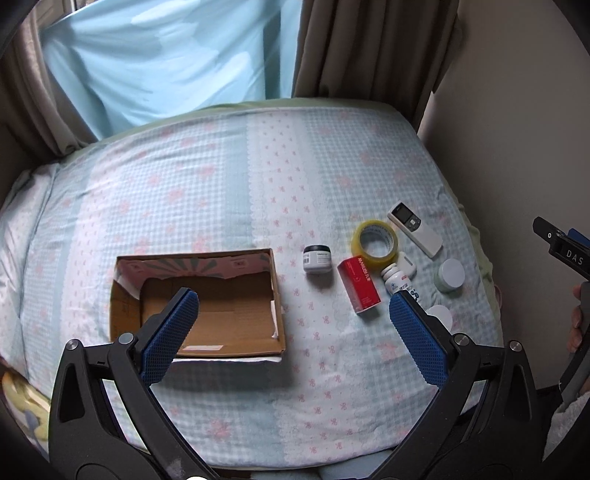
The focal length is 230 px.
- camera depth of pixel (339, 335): 40cm
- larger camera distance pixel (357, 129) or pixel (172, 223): Pixel (357, 129)
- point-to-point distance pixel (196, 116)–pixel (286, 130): 35cm
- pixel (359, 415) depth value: 31cm
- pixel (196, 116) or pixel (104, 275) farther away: Pixel (196, 116)
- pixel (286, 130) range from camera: 69cm
